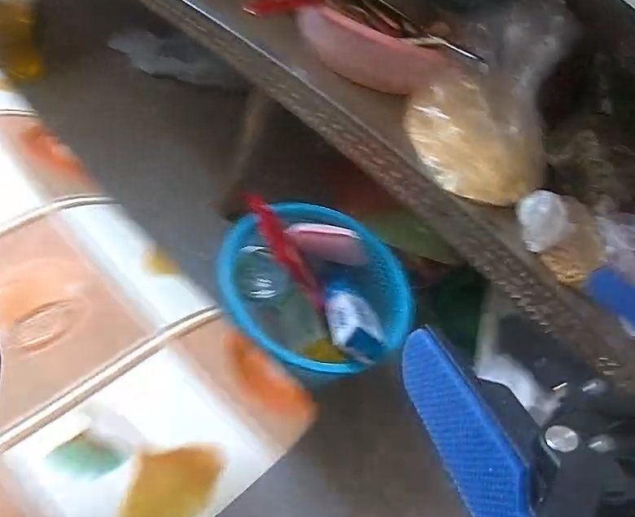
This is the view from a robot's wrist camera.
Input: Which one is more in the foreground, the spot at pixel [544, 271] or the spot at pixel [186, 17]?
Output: the spot at pixel [544, 271]
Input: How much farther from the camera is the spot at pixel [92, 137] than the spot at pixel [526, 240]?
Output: around 37.4 centimeters
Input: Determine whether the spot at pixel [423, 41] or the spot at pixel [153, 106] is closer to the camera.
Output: the spot at pixel [423, 41]
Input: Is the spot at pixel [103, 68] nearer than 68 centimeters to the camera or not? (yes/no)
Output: no
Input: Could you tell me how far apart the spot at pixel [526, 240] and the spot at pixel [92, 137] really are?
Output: around 81.6 centimeters
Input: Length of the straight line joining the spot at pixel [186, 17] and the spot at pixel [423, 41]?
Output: around 36.7 centimeters
